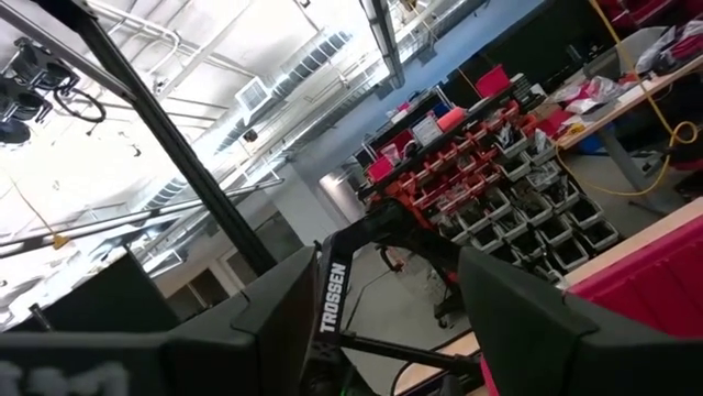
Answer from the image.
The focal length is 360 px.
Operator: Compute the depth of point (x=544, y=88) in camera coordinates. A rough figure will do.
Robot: 162 inches
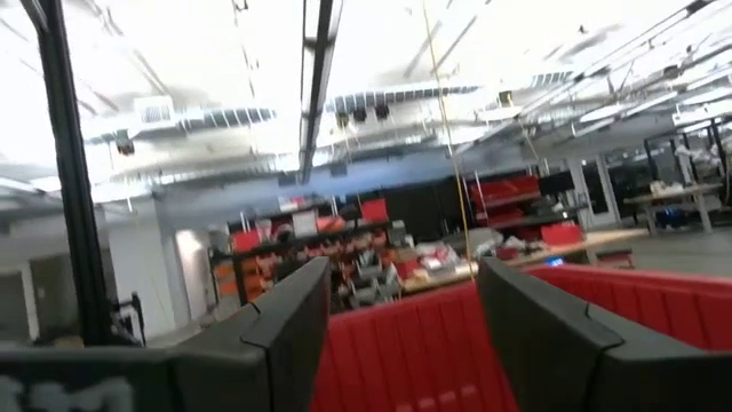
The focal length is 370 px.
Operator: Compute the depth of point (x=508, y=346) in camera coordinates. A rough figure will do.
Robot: 3 inches
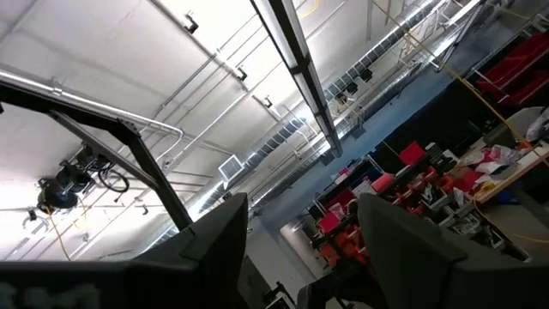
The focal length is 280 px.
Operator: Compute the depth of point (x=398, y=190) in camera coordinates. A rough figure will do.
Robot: 82 inches
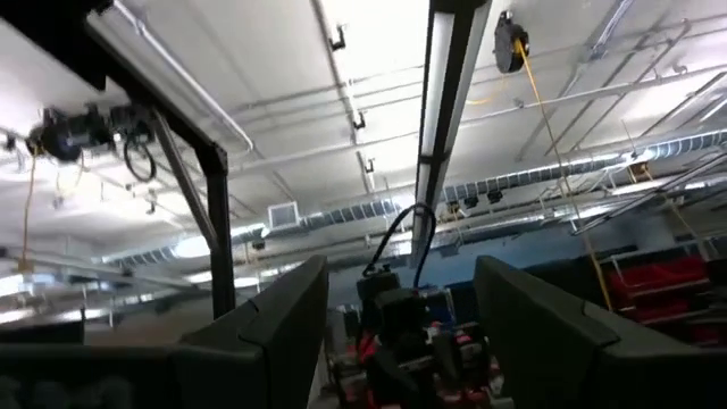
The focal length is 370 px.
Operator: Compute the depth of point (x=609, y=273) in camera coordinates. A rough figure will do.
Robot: 170 inches
